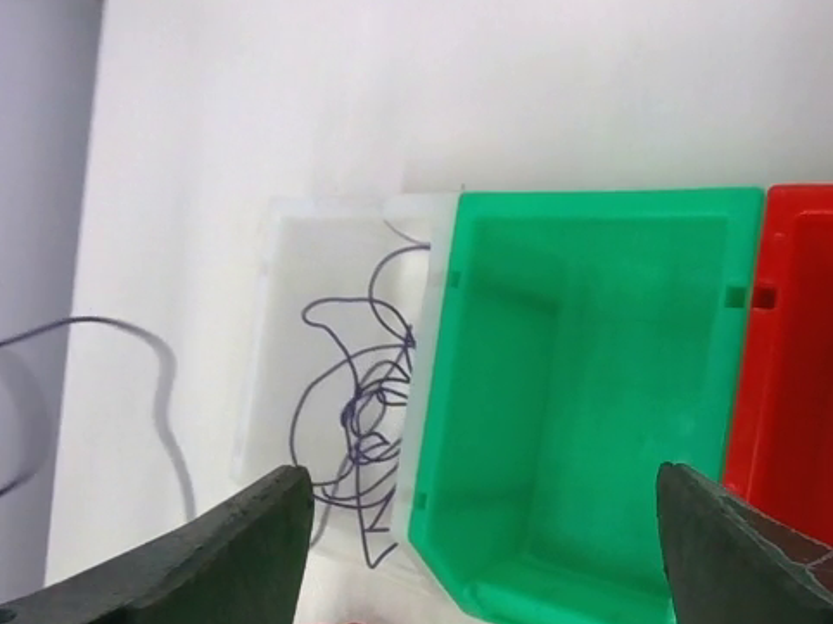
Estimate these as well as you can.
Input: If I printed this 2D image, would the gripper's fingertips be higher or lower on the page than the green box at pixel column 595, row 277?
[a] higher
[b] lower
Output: b
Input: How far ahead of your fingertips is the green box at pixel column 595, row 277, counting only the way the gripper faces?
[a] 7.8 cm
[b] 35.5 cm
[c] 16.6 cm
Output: c
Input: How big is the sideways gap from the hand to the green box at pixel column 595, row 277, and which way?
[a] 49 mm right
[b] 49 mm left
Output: a
